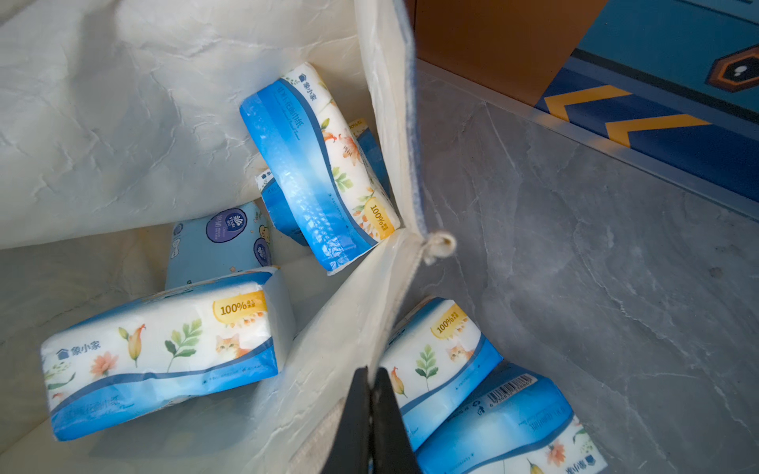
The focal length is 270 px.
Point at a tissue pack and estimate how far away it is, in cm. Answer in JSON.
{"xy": [199, 339], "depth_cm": 18.0}
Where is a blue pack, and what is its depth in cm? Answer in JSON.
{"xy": [219, 244], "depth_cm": 29.4}
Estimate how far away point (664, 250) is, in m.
0.314
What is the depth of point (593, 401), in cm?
28.5
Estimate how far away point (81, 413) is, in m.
0.175
